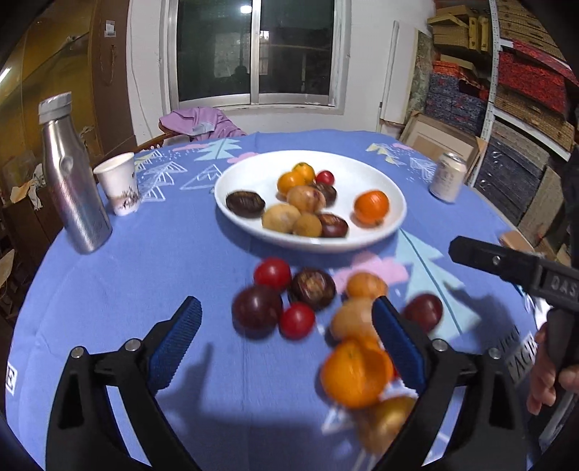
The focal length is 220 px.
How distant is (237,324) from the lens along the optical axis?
0.563 feet

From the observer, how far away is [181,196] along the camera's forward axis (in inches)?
12.74

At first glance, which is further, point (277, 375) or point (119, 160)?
point (119, 160)

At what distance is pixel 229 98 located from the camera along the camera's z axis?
3.999ft

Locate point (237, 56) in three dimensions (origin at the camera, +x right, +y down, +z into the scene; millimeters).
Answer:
(-307, -1163, 1043)

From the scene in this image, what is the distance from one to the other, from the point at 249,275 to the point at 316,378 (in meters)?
0.114

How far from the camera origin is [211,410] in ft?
0.373

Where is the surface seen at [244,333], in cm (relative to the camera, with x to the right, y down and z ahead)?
(-3.3, 7.6, 16.6)

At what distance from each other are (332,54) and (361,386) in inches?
66.11

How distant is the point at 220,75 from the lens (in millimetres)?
1114

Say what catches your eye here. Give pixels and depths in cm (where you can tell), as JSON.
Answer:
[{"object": "white plate", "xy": [396, 214]}, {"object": "dark plum", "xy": [257, 307], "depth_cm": 15.0}, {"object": "small red tomato", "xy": [297, 320], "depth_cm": 15.4}]

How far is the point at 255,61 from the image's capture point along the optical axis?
3.488ft

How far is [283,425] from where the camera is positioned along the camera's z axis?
4.34 inches

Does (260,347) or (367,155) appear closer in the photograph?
(260,347)

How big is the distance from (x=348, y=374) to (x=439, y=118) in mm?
1733

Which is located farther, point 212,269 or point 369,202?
point 369,202

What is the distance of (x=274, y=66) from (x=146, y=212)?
54.20 inches

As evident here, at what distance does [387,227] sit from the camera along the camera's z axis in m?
0.235
